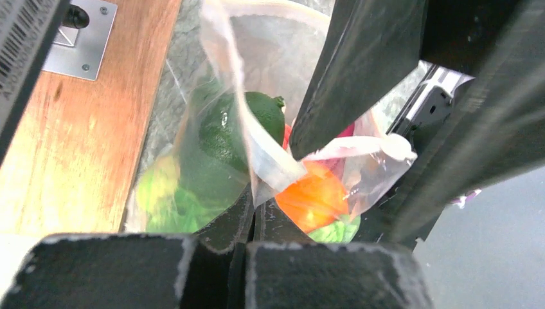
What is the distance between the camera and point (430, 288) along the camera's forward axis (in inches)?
14.72

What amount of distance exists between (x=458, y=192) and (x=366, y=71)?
0.176ft

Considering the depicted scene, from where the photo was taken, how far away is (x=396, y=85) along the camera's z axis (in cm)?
12.4

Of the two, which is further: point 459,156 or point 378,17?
point 378,17

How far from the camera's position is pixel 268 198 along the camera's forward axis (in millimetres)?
117

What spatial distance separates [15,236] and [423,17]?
0.384 meters

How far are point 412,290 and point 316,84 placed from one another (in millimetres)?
77

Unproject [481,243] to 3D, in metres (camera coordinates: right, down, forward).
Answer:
(0.312, 0.130, 0.408)

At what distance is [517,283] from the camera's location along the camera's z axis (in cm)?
41.2

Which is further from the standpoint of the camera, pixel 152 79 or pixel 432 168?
pixel 152 79

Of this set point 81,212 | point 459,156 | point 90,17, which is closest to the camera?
point 459,156

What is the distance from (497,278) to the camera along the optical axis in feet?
1.327

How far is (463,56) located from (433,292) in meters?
0.374

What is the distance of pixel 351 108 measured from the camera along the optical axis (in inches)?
4.37

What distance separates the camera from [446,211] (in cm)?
40.3

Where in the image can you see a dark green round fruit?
(234, 124)

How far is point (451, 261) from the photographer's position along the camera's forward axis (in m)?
0.390

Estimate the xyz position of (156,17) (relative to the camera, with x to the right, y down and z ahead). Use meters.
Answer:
(-0.143, -0.171, 0.341)
